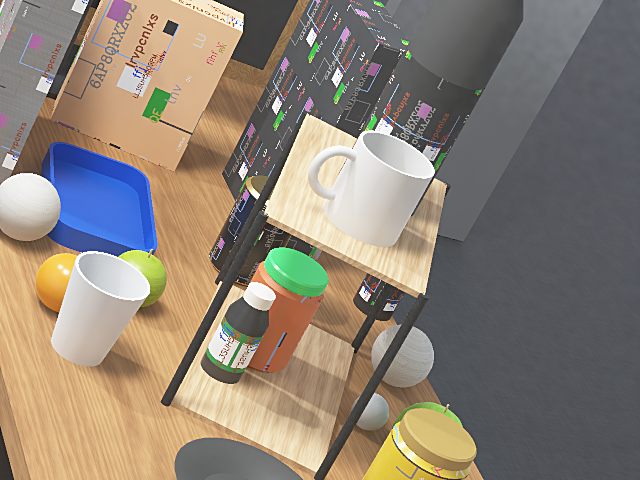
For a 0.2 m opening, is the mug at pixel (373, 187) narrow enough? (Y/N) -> Y
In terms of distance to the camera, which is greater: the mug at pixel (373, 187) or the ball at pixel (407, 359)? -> The ball is further away.
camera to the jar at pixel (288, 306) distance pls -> The jar at pixel (288, 306) sits about 1.93 m away.
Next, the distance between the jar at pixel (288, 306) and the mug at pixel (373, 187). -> It comes to 0.21 m.
